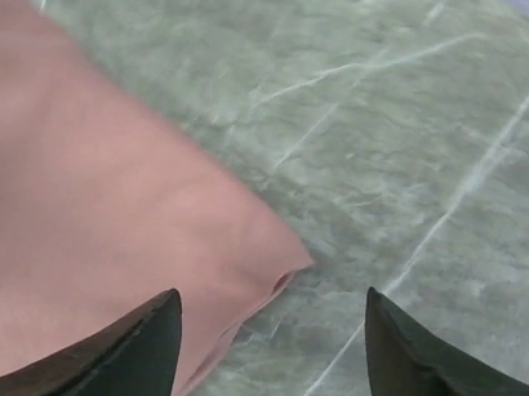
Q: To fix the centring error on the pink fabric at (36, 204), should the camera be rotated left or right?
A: Left
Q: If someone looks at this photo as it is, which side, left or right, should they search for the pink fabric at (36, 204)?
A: Left
